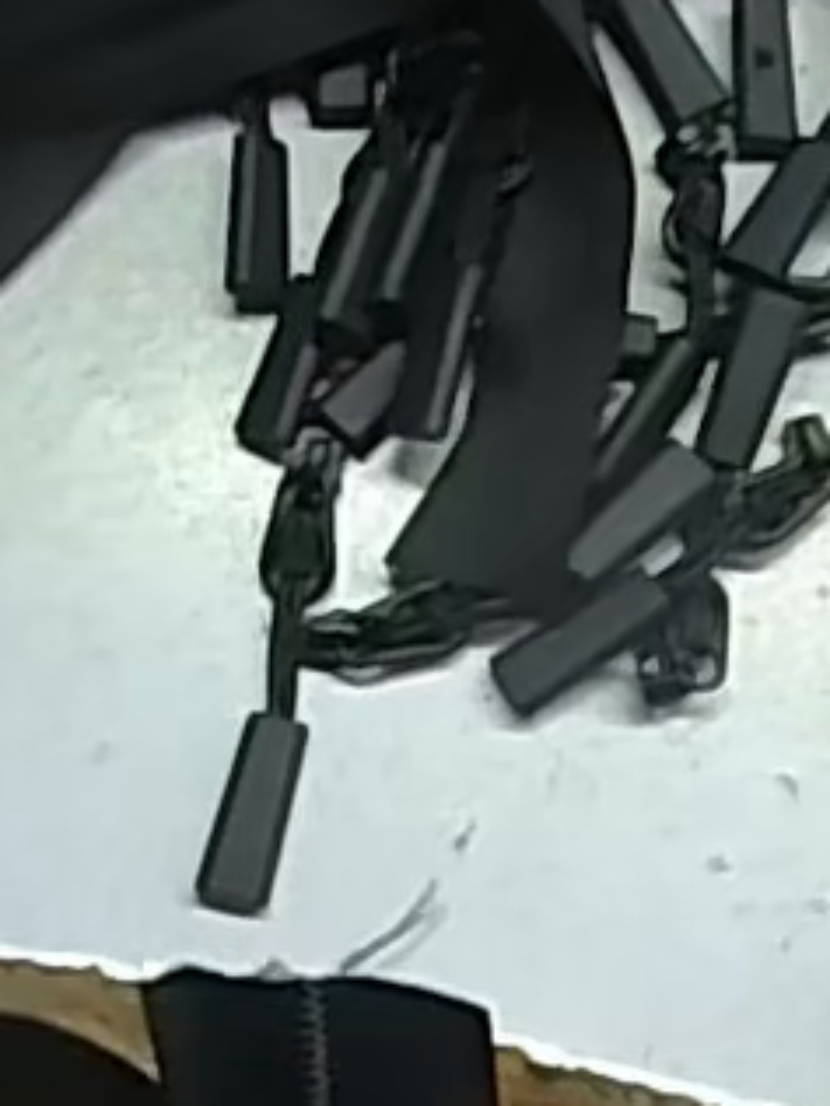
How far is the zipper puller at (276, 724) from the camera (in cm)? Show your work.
Edges: (325, 434), (230, 914)
Actual size ~ 6.3 cm
Size in pixels = sqrt((325 - 230)**2 + (914 - 434)**2) = 489 px
Focal length ~ 1960 px
Distance = focal length * actual size / size in pixels = 1960 * 6.3 / 489 = 25.3 cm
